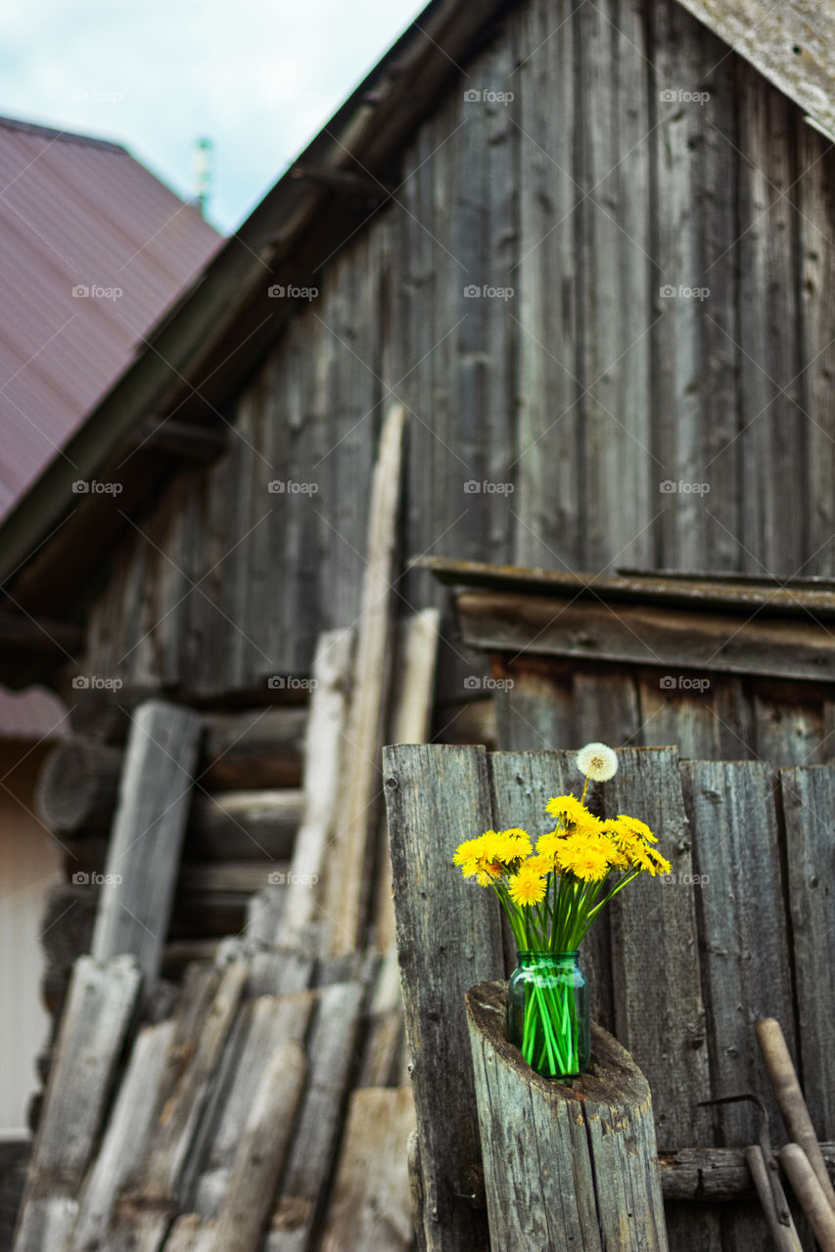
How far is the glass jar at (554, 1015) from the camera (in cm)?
261.3
